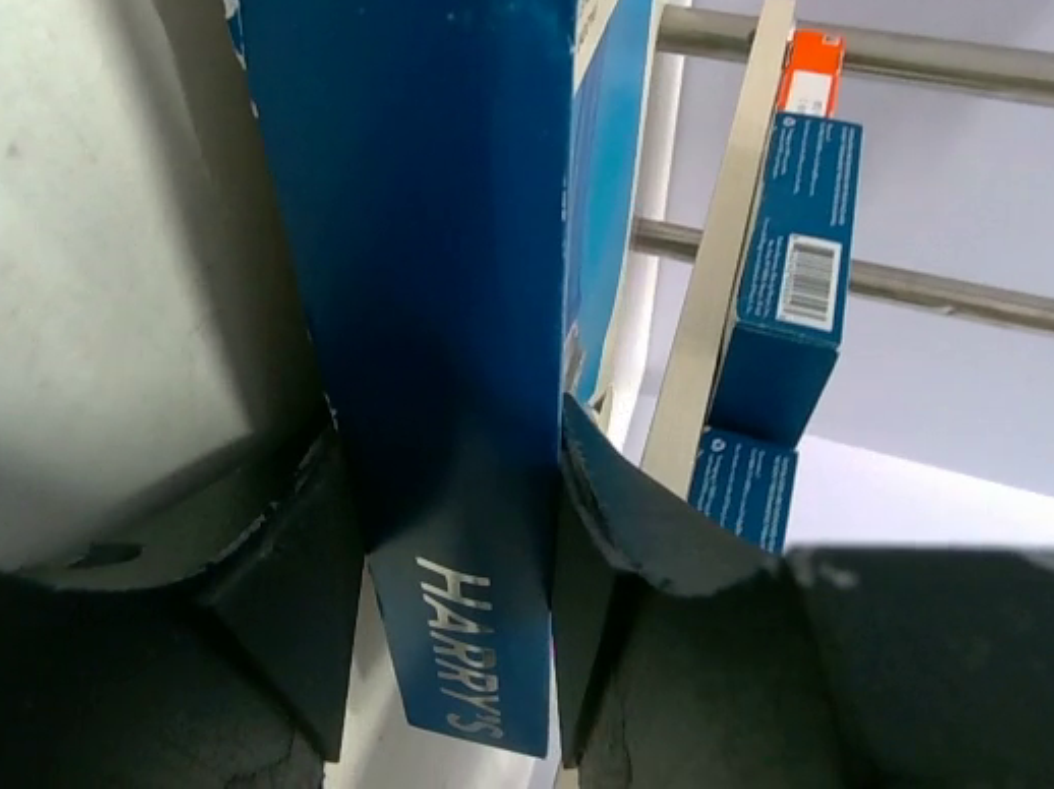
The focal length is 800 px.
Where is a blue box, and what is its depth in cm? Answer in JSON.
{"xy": [784, 332], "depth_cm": 24.9}
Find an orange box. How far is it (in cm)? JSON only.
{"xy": [810, 78], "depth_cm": 37.0}
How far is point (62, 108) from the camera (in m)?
0.072
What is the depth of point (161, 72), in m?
0.083
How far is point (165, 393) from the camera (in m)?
0.096
